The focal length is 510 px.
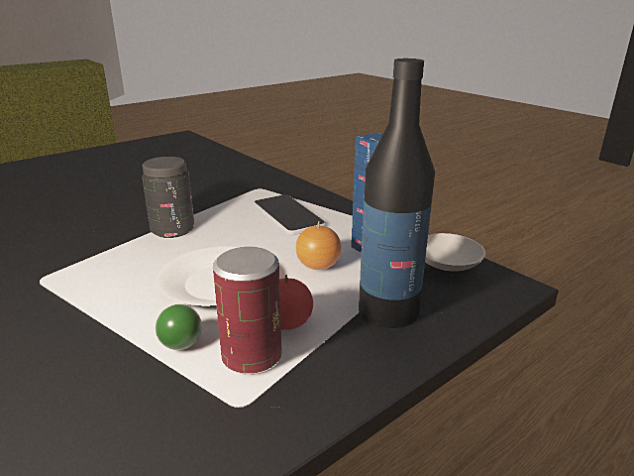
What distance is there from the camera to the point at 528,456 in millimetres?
1302

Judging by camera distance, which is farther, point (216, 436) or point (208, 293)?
point (208, 293)

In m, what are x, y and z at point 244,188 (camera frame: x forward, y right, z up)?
(1.029, -0.146, 0.098)

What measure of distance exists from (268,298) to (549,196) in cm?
274.8

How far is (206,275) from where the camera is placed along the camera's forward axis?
0.72 m

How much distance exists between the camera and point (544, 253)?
7.482 ft

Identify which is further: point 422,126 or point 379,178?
point 422,126

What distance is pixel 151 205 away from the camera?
80.3 centimetres

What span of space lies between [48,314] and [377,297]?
16.06 inches

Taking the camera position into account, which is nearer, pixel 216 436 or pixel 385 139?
pixel 216 436

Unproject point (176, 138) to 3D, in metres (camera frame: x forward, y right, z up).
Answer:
(1.355, -0.369, 0.262)

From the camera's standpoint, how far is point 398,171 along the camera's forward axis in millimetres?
534

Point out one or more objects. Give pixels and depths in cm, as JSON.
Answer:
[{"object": "bowl", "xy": [453, 252], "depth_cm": 78.2}, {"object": "can", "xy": [248, 308], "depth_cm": 50.1}]

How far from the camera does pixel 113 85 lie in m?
5.14

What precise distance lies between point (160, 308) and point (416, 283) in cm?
31.9

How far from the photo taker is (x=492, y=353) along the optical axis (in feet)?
5.46

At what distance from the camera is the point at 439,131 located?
4131mm

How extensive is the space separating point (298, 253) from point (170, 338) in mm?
232
